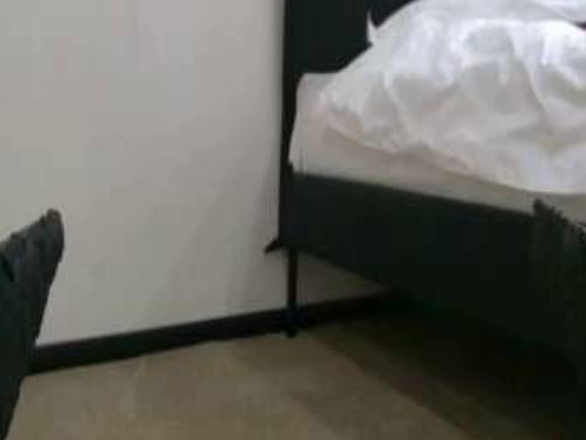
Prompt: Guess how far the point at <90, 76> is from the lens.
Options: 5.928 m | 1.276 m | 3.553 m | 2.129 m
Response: 1.276 m

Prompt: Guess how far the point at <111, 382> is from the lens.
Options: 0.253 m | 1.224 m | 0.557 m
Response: 1.224 m

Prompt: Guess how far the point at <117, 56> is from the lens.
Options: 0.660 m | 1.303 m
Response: 1.303 m

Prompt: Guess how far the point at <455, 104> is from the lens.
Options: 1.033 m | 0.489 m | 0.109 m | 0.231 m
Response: 1.033 m

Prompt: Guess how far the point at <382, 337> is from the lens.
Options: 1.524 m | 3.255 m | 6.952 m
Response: 1.524 m

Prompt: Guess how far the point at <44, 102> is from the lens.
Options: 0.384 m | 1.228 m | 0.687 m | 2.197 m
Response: 1.228 m

